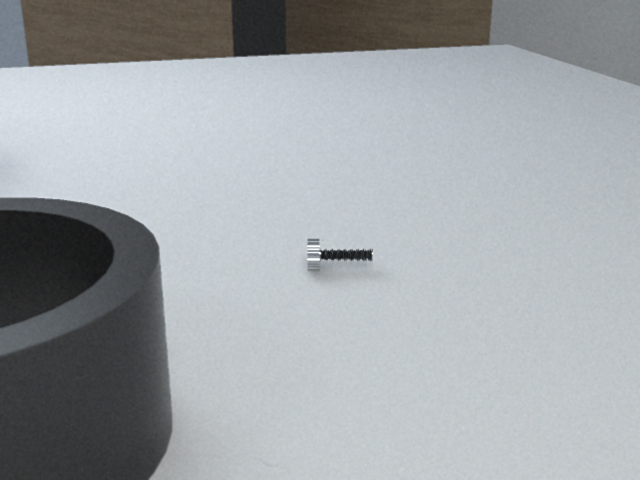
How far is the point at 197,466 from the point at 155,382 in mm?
24

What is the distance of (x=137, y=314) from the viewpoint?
0.590 feet

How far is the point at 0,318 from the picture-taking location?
0.24m

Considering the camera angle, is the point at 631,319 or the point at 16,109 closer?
the point at 631,319

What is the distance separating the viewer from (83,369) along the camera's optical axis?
0.547 feet

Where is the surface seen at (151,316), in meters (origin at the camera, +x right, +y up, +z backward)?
(-0.038, -0.017, -0.188)

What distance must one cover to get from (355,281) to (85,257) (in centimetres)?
10.7

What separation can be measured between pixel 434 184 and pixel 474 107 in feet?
0.56

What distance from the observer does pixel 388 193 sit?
0.39 m

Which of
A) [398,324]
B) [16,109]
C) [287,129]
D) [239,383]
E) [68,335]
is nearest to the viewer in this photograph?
[68,335]

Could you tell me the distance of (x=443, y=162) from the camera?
17.05 inches

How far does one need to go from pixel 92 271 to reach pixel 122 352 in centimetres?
5.2

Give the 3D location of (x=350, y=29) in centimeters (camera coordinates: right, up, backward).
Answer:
(12.8, 88.4, -347.1)

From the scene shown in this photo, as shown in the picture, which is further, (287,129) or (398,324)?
(287,129)

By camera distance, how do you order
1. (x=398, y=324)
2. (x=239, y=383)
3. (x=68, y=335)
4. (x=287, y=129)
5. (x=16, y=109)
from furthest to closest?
(x=16, y=109) > (x=287, y=129) > (x=398, y=324) > (x=239, y=383) > (x=68, y=335)

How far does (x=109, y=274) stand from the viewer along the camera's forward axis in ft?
0.61

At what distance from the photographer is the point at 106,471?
0.587ft

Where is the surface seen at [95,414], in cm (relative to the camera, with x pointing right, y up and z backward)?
(-4.7, -3.6, -17.2)

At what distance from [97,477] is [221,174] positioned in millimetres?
251

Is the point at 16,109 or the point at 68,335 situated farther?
the point at 16,109

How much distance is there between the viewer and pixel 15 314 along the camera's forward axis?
0.779 feet

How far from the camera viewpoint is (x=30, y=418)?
16.1 centimetres
